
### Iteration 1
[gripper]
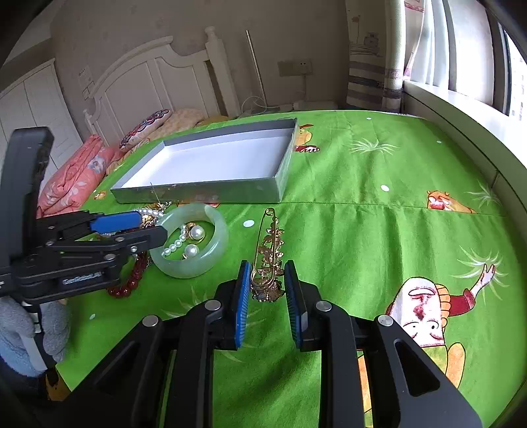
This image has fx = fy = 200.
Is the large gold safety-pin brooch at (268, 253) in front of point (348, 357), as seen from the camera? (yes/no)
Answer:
No.
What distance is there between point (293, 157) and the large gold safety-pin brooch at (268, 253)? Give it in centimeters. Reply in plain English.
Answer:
Measured point to point, point (293, 157) and the large gold safety-pin brooch at (268, 253) are 17.5 cm apart.
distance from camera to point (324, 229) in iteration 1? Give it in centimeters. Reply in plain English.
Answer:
The image puts point (324, 229) in iteration 1 at a depth of 16.8 cm.
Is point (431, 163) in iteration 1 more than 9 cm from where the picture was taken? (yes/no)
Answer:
Yes.

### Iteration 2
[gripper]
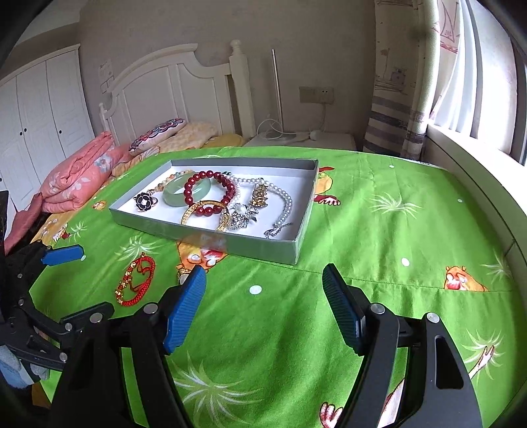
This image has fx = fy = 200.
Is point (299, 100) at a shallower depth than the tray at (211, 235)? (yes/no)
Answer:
No.

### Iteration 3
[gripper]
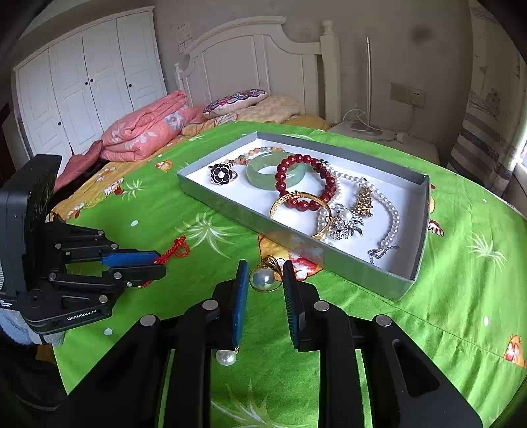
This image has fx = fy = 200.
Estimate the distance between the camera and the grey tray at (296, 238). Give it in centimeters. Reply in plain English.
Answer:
In this image, the depth of the grey tray at (296, 238) is roughly 15.9 cm.
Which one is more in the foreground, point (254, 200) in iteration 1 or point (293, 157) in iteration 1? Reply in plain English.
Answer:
Between point (254, 200) in iteration 1 and point (293, 157) in iteration 1, the one that comes first in depth is point (254, 200) in iteration 1.
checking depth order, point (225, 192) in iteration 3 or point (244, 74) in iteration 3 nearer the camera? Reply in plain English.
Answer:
Comparing point (225, 192) in iteration 3 and point (244, 74) in iteration 3, the smaller distance from the camera belongs to point (225, 192) in iteration 3.

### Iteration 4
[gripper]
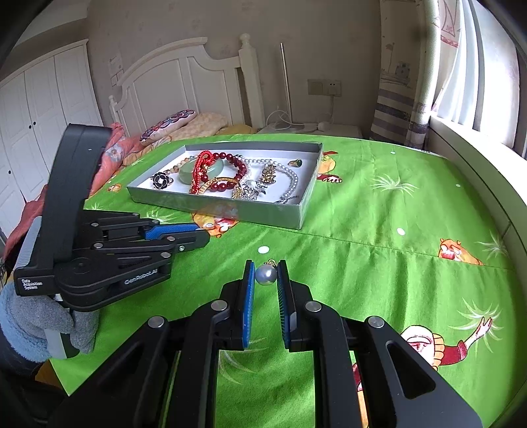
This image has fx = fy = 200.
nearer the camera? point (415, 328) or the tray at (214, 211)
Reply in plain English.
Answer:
Of point (415, 328) and the tray at (214, 211), the camera is closer to point (415, 328).
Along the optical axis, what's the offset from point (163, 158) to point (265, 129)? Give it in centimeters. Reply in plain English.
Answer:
Point (265, 129) is farther from the camera than point (163, 158) by 54.9 cm.
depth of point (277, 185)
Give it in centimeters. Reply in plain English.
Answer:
Point (277, 185) appears at a camera distance of 27.2 cm.
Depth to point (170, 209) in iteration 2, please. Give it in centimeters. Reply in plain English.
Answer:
From the lens, point (170, 209) in iteration 2 is about 27.7 cm away.
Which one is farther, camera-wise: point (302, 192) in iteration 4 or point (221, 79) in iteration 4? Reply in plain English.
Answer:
Given point (302, 192) in iteration 4 and point (221, 79) in iteration 4, the farther one from the lens is point (221, 79) in iteration 4.

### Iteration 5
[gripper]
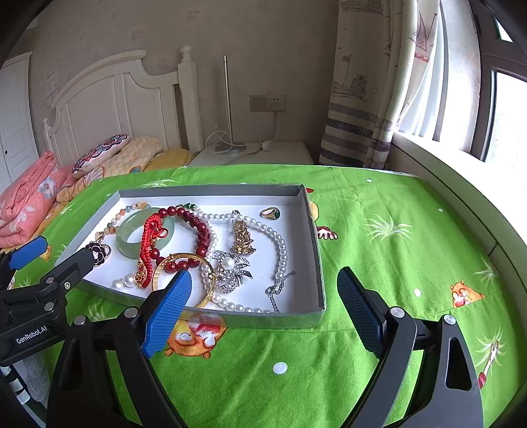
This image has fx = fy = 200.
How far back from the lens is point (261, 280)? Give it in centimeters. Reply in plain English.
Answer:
From the viewpoint of this photo, point (261, 280) is 17.5 cm away.
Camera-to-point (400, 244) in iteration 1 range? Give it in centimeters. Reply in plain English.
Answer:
The range from the camera to point (400, 244) in iteration 1 is 13.7 cm.
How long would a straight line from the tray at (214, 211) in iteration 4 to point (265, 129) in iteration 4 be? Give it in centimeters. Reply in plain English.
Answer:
Going straight from the tray at (214, 211) in iteration 4 to point (265, 129) in iteration 4 covers 90.2 cm.
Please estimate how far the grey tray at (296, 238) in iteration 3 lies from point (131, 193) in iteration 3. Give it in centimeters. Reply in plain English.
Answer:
A string stretched from the grey tray at (296, 238) in iteration 3 to point (131, 193) in iteration 3 would measure 30.8 cm.
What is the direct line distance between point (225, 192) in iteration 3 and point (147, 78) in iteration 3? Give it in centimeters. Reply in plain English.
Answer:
A straight line from point (225, 192) in iteration 3 to point (147, 78) in iteration 3 would be 234.6 cm long.
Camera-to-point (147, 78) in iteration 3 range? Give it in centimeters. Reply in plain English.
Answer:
The scene depth at point (147, 78) in iteration 3 is 156.3 cm.
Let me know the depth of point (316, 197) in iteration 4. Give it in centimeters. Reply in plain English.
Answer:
The camera sees point (316, 197) in iteration 4 at a depth of 24.2 cm.
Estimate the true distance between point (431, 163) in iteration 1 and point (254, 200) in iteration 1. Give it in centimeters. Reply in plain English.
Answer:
In the real scene, point (431, 163) in iteration 1 and point (254, 200) in iteration 1 are separated by 24.4 cm, point to point.
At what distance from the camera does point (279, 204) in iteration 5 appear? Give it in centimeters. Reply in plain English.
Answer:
By my estimate, point (279, 204) in iteration 5 is 26.5 cm from the camera.
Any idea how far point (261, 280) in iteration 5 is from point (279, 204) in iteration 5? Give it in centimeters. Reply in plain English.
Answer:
Point (261, 280) in iteration 5 and point (279, 204) in iteration 5 sit about 11.8 cm from each other.
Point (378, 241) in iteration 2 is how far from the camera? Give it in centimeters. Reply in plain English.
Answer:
Seen from the camera, point (378, 241) in iteration 2 lies at a depth of 18.8 cm.
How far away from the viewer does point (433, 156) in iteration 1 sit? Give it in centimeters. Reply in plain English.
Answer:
The estimated depth of point (433, 156) in iteration 1 from the camera is 21.0 cm.
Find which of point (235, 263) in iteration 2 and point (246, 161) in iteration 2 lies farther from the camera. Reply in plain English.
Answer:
Measured from the camera, the farther of point (235, 263) in iteration 2 and point (246, 161) in iteration 2 is point (246, 161) in iteration 2.
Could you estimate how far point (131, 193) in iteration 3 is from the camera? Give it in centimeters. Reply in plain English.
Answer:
The estimated depth of point (131, 193) in iteration 3 from the camera is 30.4 cm.
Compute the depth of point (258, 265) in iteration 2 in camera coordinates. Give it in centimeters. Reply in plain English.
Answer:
The image puts point (258, 265) in iteration 2 at a depth of 18.8 cm.
